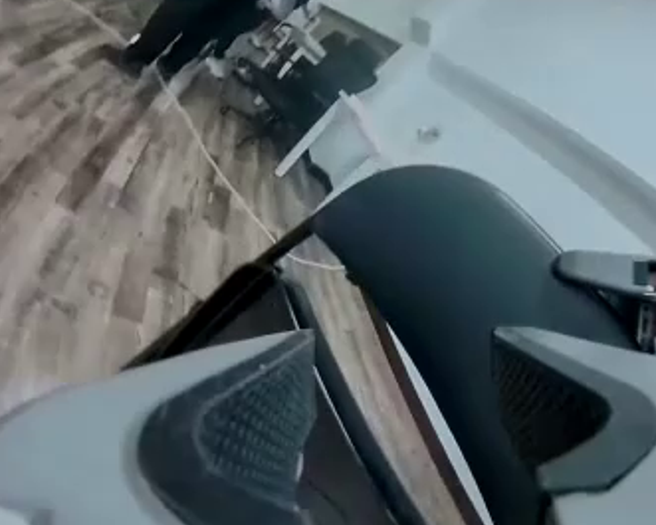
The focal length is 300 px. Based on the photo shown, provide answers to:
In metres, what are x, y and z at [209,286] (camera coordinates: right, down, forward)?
(-0.480, 0.105, 1.248)

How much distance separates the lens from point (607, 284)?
0.178 metres

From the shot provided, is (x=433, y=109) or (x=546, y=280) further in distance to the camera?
(x=433, y=109)

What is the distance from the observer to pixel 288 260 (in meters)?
1.719

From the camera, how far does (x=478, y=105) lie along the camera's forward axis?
5.455 ft

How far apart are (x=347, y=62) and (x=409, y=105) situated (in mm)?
627

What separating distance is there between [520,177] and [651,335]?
1507 mm

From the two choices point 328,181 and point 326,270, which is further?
point 328,181

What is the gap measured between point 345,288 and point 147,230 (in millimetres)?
1158

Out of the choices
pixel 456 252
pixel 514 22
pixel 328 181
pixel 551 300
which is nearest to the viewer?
pixel 551 300

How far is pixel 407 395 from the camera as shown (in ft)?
5.112

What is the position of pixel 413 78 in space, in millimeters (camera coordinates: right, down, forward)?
(672, -1549, 2129)

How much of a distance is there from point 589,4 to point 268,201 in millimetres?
2547

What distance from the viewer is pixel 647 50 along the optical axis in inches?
28.24

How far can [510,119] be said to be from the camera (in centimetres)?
145.9

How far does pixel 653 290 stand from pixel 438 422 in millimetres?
1485

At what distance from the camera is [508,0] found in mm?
1465

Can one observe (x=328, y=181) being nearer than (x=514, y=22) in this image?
No

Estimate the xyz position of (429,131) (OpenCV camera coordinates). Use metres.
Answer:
(0.680, -0.897, 1.842)

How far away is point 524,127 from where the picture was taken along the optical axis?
138.0 centimetres

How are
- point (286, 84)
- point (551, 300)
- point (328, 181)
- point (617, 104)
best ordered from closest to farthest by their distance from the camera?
point (551, 300), point (617, 104), point (286, 84), point (328, 181)

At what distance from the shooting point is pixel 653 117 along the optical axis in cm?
73.5

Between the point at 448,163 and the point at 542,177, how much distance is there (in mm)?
633
